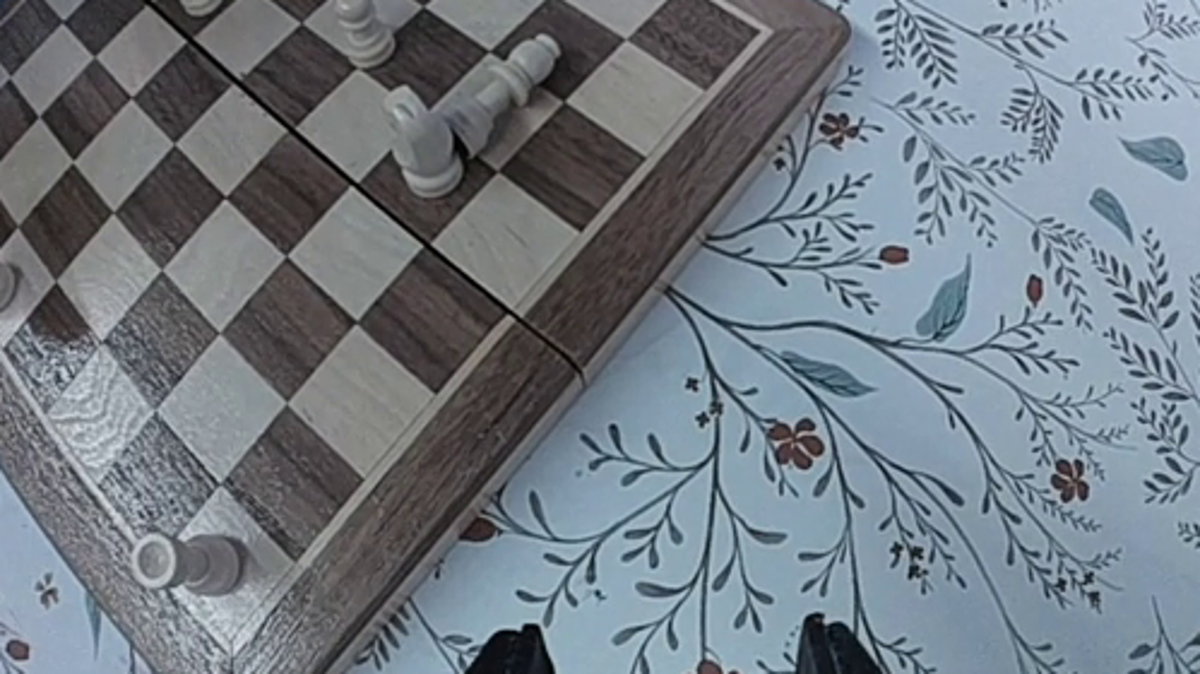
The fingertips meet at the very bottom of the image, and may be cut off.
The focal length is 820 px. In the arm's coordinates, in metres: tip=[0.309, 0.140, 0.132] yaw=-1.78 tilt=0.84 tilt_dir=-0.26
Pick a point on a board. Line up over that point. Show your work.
Board: pixel (282, 355)
Spot straight below the gripper: (645, 614)
Error right in the picture ≈ -0.099 m
Error up in the picture ≈ 0.066 m
Picture right, in the arm's axes = (cos(yaw), sin(yaw)) = (cos(-1.78), sin(-1.78)) = (-0.208, -0.978)
Picture up, in the arm's axes = (-sin(yaw), cos(yaw)) = (0.978, -0.208)
Move = error right × picture right + error up × picture up = -0.099 × (-0.208, -0.978) + 0.066 × (0.978, -0.208) = (0.085, 0.083) m
Goal = tip + move = (0.309, 0.140) + (0.085, 0.083) = (0.394, 0.223) m
Distance to move = √(0.085² + 0.083²) = 0.119 m
Lined up already (within 0.02 m)? 0.119 ≥ 0.02, so no
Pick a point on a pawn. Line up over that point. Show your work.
Pawn: pixel (369, 42)
Spot straight below the gripper: (645, 614)
Error right in the picture ≈ -0.083 m
Error up in the picture ≈ 0.160 m
Picture right, in the arm's axes = (cos(yaw), sin(yaw)) = (cos(-1.78), sin(-1.78)) = (-0.208, -0.978)
Picture up, in the arm's axes = (-sin(yaw), cos(yaw)) = (0.978, -0.208)
Move = error right × picture right + error up × picture up = -0.083 × (-0.208, -0.978) + 0.160 × (0.978, -0.208) = (0.174, 0.048) m
Goal = tip + move = (0.309, 0.140) + (0.174, 0.048) = (0.483, 0.188) m
Distance to move = √(0.174² + 0.048²) = 0.180 m
Lined up already (within 0.02 m)? 0.180 ≥ 0.02, so no
